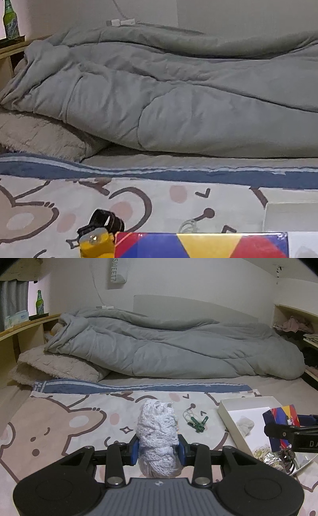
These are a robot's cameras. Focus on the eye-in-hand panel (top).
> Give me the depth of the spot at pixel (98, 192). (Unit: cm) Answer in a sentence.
The depth of the spot at pixel (98, 192) is 54.1 cm.
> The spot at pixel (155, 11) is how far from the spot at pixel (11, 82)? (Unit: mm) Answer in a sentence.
The Euclidean distance from the spot at pixel (11, 82) to the spot at pixel (155, 11) measures 673 mm.
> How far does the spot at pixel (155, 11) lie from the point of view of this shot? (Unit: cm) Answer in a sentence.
Measured from the camera, the spot at pixel (155, 11) is 114.9 cm away.
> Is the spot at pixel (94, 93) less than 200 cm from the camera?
yes
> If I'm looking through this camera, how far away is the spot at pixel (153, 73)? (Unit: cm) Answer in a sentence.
The camera is separated from the spot at pixel (153, 73) by 80.9 cm.
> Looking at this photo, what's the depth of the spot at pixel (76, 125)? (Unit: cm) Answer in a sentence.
From where the picture was taken, the spot at pixel (76, 125) is about 72.0 cm away.
